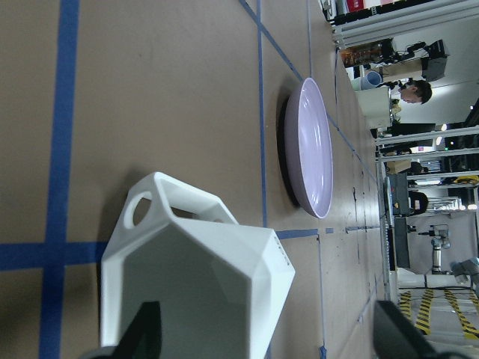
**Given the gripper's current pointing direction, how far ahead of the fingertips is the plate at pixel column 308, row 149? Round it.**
around 39 cm

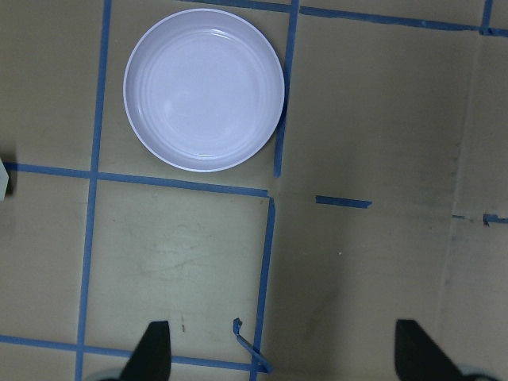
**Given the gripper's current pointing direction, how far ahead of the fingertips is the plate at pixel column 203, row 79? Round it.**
around 33 cm

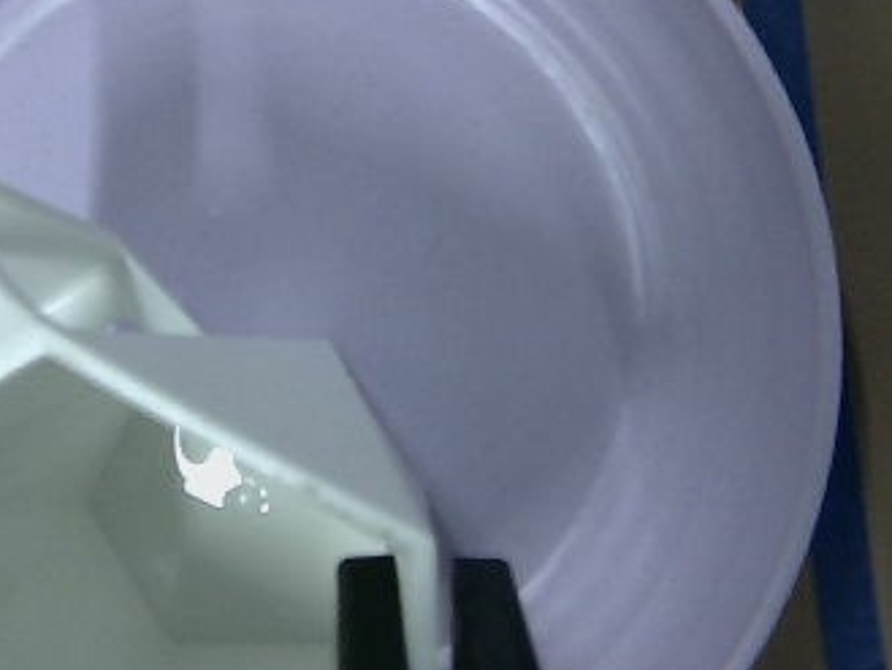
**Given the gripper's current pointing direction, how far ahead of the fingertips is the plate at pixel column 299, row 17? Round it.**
around 8 cm

